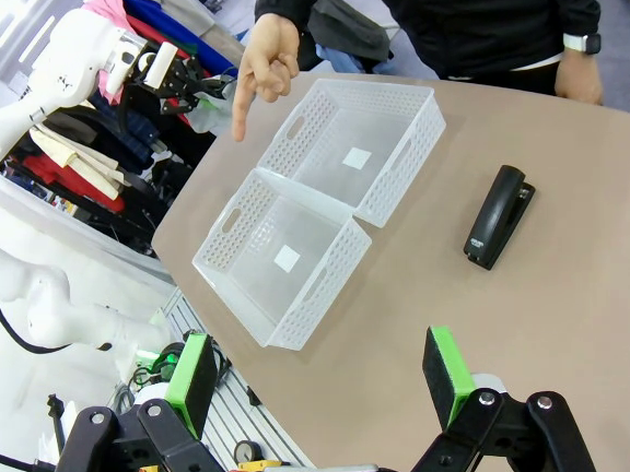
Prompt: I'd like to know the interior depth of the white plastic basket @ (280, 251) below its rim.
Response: 70 millimeters

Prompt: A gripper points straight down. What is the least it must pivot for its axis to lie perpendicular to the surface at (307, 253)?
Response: 2 deg

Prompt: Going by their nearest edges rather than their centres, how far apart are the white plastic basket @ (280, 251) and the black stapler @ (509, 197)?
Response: 151 millimeters

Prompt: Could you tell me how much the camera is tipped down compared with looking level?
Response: 41 deg

